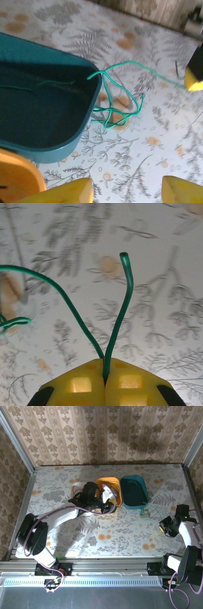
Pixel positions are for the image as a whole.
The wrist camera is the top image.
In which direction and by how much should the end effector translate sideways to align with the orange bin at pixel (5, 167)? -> Left by 13.3 cm
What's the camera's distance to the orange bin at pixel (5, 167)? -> 20.7 cm
